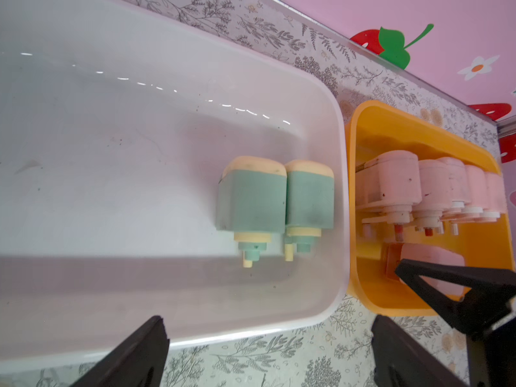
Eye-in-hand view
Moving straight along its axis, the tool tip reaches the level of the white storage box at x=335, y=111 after 0.212 m.
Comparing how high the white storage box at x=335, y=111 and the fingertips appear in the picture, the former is higher.
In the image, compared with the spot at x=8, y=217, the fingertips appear lower.
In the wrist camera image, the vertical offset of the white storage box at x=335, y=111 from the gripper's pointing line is 0.061 m up.
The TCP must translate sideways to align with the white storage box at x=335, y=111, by 0.076 m to the right.
